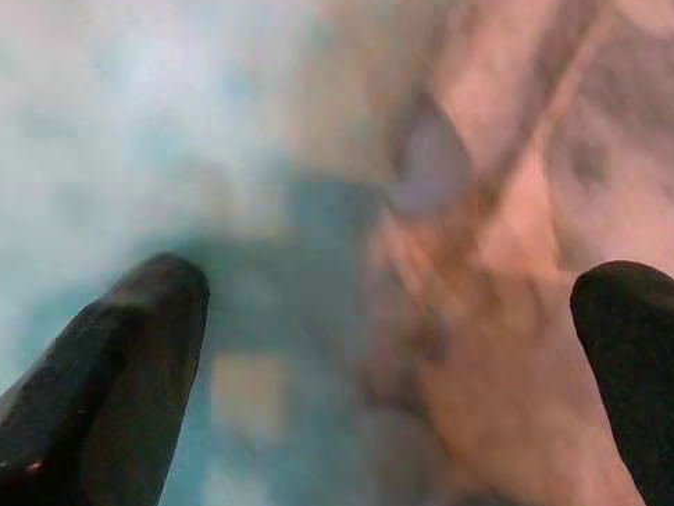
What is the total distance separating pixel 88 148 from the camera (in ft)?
0.327

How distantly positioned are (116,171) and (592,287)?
0.288 ft

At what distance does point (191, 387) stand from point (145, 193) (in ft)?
0.122

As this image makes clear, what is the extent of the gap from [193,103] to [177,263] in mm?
31

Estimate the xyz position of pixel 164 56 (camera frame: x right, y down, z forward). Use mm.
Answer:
(-31, -35, 101)

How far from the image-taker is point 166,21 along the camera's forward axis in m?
0.104

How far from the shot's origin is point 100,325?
0.324ft

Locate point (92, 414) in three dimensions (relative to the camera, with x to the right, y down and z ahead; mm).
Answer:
(-27, 18, 64)

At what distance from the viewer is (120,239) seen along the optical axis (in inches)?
4.07

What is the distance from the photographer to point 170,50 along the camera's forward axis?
10.2 centimetres

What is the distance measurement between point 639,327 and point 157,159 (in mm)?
84

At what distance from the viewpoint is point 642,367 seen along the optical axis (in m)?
0.080

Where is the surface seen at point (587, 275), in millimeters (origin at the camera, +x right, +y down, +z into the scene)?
(47, 4, 105)

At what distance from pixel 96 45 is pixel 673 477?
0.378 feet

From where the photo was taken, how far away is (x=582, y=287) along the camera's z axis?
10.5cm

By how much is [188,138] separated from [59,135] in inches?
0.93

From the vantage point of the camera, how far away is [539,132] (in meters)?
0.507

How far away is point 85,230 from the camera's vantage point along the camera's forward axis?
0.110 m
